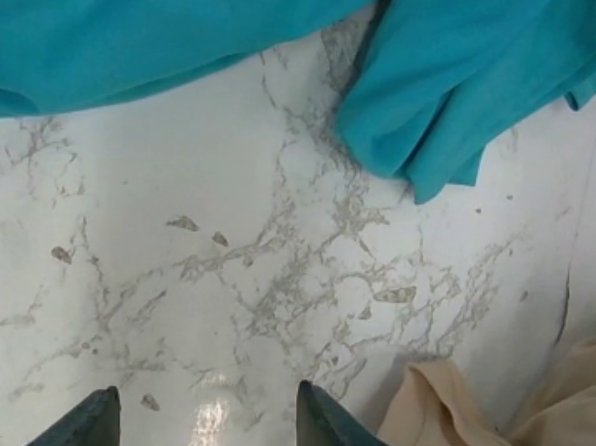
Prompt: How far are the pincers' tips from the teal garment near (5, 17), in cm?
Response: 19.5

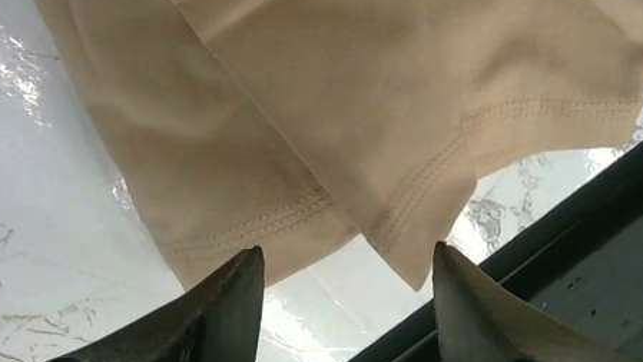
Prompt: How far are the pincers' tips from the tan shirt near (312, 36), in cm?
Response: 6.0

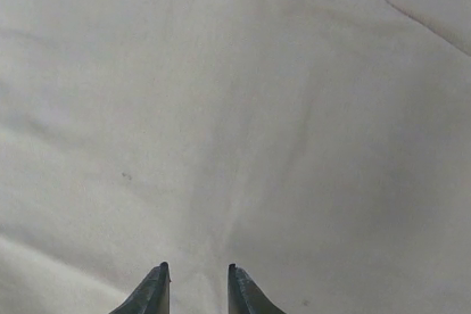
Prompt: How far are the pincers' tips from the tan cloth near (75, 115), in cm?
Response: 9.5

